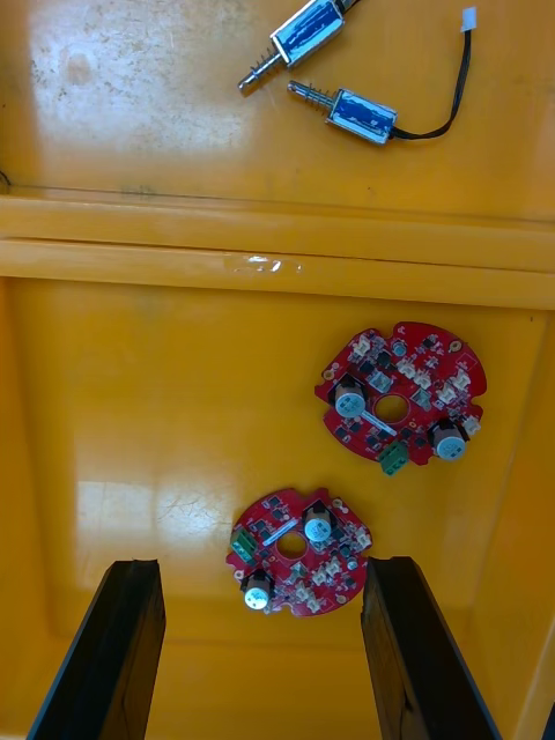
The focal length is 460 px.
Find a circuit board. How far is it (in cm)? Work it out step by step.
Location: (326, 576)
Endpoints: (256, 503), (345, 603)
Size in the image = sqrt((345 - 256)**2 + (603 - 503)**2) = 134 px
Actual size ~ 9.1 cm
Distance from the camera = focal length * actual size / size in the image = 460 * 9.1 / 134 = 31.2 cm
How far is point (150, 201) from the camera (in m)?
0.232
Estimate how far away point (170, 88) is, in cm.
21.8
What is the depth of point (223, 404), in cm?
27.0
